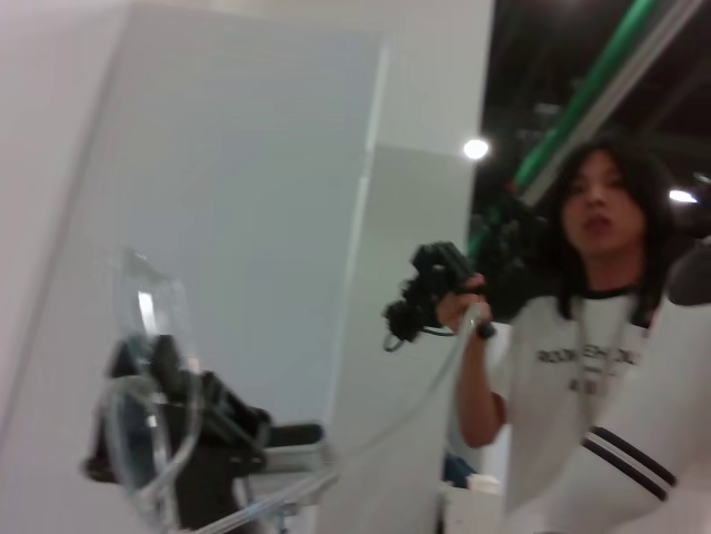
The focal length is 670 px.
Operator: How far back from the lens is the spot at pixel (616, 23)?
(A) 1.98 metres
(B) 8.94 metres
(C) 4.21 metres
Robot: C
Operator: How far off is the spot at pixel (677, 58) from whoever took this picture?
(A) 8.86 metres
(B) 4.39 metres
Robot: B
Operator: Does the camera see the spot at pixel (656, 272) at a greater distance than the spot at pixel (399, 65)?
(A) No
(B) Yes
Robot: A
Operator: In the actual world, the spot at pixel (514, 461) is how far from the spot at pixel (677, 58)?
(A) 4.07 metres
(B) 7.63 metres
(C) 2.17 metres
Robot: A
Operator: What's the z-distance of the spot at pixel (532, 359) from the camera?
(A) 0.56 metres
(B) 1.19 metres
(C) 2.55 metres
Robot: B
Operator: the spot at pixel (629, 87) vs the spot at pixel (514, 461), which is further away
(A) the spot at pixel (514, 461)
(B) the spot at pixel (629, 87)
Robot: B
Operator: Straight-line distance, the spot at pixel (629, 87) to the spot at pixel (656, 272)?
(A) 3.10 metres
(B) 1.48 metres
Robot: A
